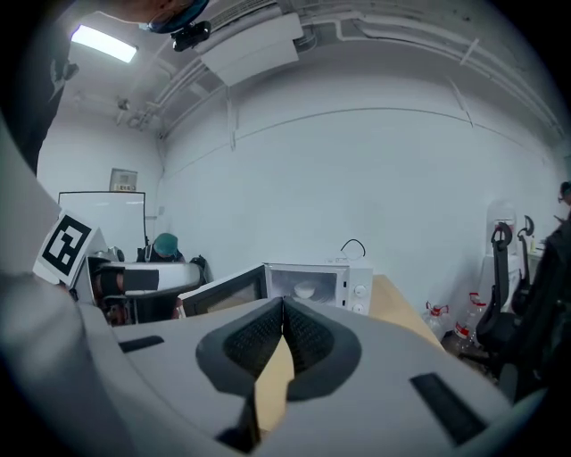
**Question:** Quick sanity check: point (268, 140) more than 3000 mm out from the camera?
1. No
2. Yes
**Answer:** 1

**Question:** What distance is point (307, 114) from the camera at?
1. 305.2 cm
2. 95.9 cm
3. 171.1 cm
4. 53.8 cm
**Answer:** 2

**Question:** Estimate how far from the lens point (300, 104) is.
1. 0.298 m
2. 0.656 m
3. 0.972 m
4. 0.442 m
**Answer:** 3

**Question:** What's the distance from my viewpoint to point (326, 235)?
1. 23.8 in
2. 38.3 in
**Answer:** 2

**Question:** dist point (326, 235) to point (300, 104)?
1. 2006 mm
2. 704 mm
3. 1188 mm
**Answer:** 3

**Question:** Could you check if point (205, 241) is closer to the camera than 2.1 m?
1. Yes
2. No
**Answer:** 1

